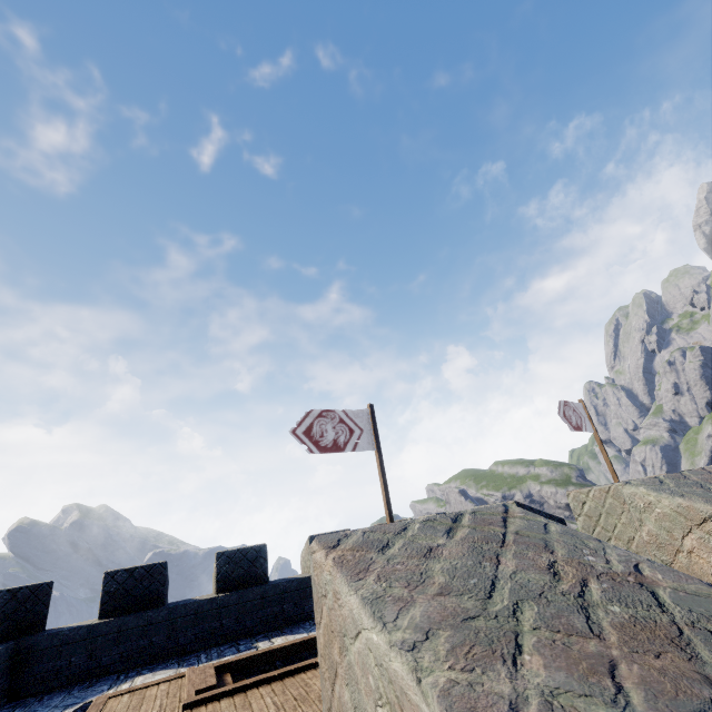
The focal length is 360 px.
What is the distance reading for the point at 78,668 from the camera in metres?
7.50

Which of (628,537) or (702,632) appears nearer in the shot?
(702,632)

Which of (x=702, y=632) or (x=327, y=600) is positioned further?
(x=327, y=600)

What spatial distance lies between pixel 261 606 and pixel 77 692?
3730 mm

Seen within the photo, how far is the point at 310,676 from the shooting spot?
570 cm

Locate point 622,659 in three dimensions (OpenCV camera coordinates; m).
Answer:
(0.75, 0.86, 1.01)

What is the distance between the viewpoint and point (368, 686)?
112 centimetres

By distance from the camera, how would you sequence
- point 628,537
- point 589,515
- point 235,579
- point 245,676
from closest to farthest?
point 628,537 < point 589,515 < point 245,676 < point 235,579

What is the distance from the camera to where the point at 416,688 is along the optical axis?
3.05ft

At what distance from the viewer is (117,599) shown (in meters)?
8.40

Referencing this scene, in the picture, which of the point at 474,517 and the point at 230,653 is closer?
the point at 474,517

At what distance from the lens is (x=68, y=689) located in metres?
7.20

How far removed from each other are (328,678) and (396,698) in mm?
647

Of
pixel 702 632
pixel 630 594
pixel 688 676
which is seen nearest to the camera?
pixel 688 676

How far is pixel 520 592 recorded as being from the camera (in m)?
1.33

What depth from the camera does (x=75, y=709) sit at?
19.9 feet

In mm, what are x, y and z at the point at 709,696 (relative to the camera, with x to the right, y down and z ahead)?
(881, 851, 888)

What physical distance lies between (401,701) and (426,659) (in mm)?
117

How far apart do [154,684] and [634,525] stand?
8.69 meters

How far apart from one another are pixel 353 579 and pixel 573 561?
97 cm

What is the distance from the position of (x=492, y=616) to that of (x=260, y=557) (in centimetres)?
1033

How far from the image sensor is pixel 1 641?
24.1 ft

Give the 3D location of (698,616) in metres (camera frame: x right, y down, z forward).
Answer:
(1.14, 0.87, 1.19)
